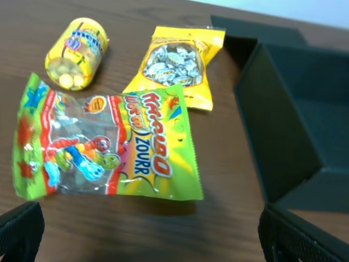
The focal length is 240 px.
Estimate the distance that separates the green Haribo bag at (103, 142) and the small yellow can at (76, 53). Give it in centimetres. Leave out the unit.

11.1

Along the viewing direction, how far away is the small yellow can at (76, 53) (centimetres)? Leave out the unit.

26.5

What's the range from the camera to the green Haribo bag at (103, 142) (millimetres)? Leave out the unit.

230

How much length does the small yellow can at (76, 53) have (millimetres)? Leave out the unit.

98

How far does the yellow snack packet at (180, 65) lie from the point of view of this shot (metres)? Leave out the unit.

0.316

